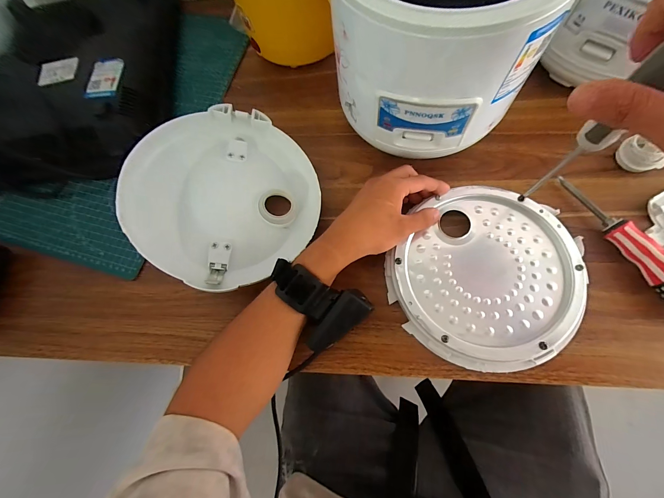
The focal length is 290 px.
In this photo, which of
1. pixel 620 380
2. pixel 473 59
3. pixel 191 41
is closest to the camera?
pixel 473 59

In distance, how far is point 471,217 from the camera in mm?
322

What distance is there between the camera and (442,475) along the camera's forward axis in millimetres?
385

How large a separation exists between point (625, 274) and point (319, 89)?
431 millimetres

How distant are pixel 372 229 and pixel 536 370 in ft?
0.693

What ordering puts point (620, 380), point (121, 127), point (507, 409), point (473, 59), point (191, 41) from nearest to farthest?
point (473, 59) → point (620, 380) → point (121, 127) → point (507, 409) → point (191, 41)

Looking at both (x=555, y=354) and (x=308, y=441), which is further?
(x=308, y=441)

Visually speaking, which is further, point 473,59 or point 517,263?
point 517,263

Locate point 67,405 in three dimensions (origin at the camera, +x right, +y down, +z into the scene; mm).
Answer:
(-547, 323, 599)

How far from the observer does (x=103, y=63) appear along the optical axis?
39.2 cm

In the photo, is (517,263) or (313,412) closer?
(517,263)

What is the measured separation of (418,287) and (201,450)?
242 mm

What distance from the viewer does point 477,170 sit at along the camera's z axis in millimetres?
355

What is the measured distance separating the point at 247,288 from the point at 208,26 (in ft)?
1.455

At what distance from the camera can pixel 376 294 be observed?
0.319 metres

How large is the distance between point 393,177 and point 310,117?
0.170 metres

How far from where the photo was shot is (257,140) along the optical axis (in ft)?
1.201

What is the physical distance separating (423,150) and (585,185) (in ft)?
0.662

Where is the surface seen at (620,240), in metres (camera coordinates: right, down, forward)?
(0.294, -0.009, 0.295)

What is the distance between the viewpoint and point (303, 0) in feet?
1.167

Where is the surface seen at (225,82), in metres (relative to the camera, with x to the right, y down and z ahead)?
(-0.162, -0.253, 0.439)

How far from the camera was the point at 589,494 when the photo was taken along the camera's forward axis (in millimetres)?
361

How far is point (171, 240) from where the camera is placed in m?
0.309
